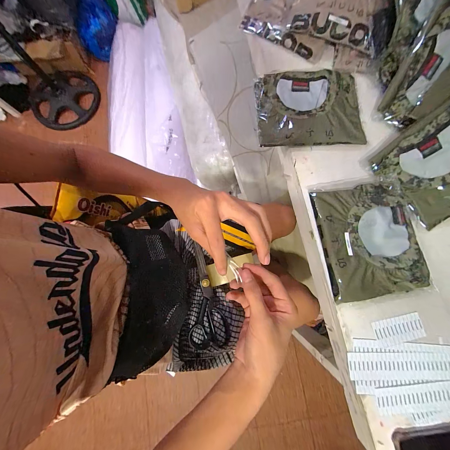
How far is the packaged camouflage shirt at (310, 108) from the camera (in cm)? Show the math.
Edge pixels: (256, 108), (359, 108)
Actual size ≈ 23.4 cm
Size in the image = 359 - 256 = 103 px
Focal length ≈ 200 px
Depth = focal length * actual size / size in the image = 200 * 23.4 / 103 = 45.4 cm
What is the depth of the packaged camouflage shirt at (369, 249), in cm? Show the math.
Edge pixels: (357, 185), (384, 295)
Actual size ≈ 22.6 cm
Size in the image = sqrt((384 - 357)^2 + (295 - 185)^2) = 113 px
Depth = focal length * actual size / size in the image = 200 * 22.6 / 113 = 40.0 cm
